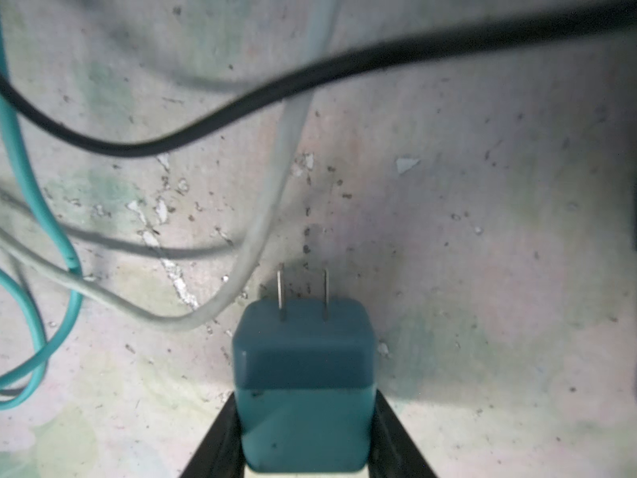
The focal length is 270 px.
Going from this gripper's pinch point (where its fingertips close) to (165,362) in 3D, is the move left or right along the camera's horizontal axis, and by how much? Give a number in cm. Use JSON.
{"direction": "left", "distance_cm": 5.7}

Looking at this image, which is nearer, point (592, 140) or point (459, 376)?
point (592, 140)

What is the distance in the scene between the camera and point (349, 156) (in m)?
0.085

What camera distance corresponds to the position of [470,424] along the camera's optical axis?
10.8 cm

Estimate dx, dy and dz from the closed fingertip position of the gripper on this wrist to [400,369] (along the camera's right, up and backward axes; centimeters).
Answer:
(3.7, 0.7, -1.0)

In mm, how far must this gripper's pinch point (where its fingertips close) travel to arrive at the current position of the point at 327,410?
23

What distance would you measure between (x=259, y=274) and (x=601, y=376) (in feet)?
0.415

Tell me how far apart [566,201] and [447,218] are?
0.034 m

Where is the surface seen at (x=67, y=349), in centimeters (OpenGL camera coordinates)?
(-10.6, -4.3, -10.5)

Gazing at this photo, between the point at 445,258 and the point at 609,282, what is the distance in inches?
2.06

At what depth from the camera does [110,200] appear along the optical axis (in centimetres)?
8.9

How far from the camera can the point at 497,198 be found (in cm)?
8.7

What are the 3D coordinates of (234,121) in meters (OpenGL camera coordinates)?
(-0.025, 0.033, -0.080)

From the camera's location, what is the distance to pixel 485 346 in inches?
3.93

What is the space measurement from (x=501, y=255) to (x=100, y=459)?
0.634 ft

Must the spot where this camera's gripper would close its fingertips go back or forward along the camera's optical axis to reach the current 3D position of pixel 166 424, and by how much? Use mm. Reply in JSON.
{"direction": "forward", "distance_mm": 20}

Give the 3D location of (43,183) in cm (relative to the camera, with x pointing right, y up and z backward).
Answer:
(-9.6, 1.8, -8.8)

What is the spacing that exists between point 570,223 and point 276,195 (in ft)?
0.301

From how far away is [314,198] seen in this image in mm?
88

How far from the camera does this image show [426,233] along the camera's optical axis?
0.296 feet

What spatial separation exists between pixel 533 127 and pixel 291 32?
2.88 inches

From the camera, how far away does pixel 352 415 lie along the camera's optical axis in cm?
7.5

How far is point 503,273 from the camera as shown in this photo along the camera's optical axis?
0.093m
